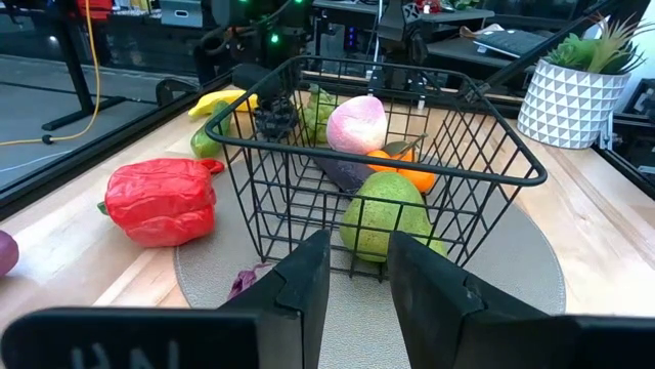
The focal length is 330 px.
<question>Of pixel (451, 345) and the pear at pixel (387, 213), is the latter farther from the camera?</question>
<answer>Yes</answer>
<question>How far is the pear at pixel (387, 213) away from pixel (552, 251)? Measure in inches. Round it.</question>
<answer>8in</answer>
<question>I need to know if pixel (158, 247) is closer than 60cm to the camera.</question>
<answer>Yes</answer>
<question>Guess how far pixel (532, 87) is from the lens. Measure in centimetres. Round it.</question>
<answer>62cm</answer>
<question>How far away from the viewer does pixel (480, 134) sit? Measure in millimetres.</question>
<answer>625mm</answer>
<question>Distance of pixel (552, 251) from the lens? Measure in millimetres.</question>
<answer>353mm</answer>
